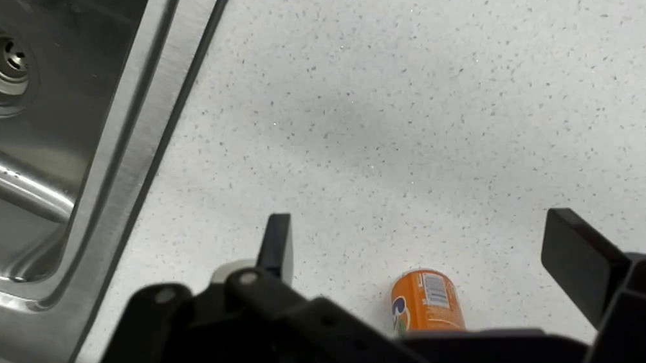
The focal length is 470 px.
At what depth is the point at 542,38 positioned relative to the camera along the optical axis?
0.334 metres

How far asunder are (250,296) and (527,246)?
13.98 inches

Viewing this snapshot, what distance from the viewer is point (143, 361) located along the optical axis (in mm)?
89

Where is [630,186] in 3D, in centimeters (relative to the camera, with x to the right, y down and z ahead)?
(24.6, 0.4, 37.4)

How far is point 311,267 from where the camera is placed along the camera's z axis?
1.415 ft

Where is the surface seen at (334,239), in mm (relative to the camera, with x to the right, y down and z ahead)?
(11, 52, 418)

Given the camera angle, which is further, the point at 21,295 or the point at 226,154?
the point at 21,295

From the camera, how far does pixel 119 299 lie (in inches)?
18.05

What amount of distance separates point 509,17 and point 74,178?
0.471 meters

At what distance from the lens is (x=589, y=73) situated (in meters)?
0.341

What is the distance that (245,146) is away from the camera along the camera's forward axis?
0.387m

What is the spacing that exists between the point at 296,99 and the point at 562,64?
0.646 ft

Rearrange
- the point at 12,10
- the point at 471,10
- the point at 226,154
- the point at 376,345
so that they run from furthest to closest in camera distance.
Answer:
the point at 12,10, the point at 226,154, the point at 471,10, the point at 376,345

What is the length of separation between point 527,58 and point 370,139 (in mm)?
129

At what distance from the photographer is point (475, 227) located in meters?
0.402

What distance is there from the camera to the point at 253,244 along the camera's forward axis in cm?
42.6

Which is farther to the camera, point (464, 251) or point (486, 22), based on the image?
point (464, 251)

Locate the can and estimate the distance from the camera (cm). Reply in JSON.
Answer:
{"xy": [429, 301], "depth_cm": 38.7}
